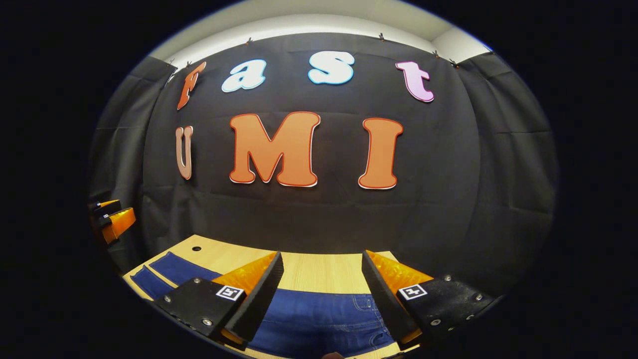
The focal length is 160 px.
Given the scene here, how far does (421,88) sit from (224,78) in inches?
38.12

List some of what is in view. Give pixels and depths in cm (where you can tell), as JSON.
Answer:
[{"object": "wooden table", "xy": [319, 269], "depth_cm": 57.0}, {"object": "black cloth wall", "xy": [449, 199], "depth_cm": 57.6}, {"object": "jeans", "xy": [319, 319]}]

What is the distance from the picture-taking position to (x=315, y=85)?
522mm

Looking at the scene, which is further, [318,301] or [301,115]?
[301,115]

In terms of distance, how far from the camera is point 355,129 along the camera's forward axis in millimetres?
548

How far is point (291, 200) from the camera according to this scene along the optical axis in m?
0.599

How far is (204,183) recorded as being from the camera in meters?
0.588

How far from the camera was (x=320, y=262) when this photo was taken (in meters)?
0.630

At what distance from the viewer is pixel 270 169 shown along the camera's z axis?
560 millimetres

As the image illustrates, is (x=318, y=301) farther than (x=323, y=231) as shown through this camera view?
No

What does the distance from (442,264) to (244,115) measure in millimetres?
1227

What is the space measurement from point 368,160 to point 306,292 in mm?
578

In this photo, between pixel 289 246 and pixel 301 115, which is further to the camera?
pixel 289 246

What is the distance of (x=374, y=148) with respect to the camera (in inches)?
22.09

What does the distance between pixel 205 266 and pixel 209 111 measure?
779mm

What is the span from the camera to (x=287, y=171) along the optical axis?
56.3 cm

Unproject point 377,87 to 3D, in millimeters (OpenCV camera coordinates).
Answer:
(241, -457, 518)

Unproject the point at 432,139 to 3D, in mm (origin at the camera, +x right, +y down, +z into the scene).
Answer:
(503, -227, 556)
